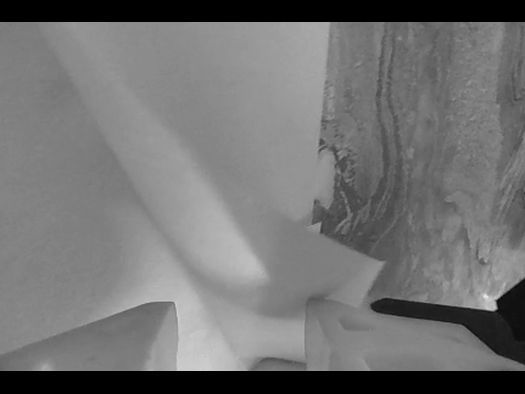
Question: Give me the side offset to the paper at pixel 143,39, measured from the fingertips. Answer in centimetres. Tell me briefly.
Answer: From here, 1.8 centimetres to the left.

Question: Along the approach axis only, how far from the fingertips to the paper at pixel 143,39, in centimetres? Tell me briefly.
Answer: That'd be 1.9 centimetres.

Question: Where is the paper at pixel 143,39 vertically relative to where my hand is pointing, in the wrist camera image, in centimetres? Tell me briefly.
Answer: Nudge it 5.2 centimetres up.

